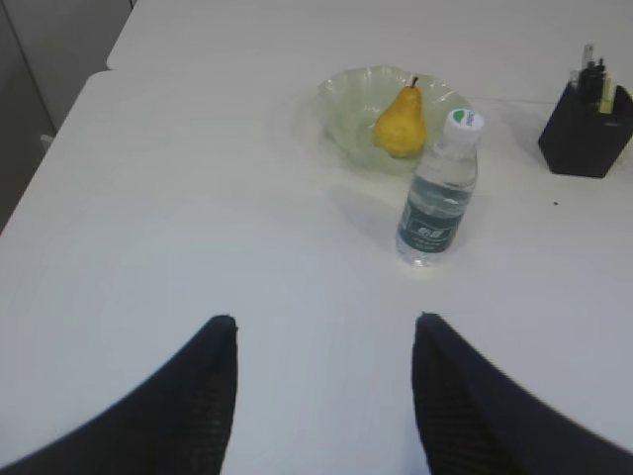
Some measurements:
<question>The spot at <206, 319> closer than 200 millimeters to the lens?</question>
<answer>nope</answer>
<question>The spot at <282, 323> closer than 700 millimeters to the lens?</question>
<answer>yep</answer>
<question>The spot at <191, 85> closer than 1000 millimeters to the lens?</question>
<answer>yep</answer>
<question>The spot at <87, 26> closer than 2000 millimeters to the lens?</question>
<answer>yep</answer>
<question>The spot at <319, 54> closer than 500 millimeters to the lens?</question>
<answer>nope</answer>
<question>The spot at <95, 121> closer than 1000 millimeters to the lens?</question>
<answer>yep</answer>
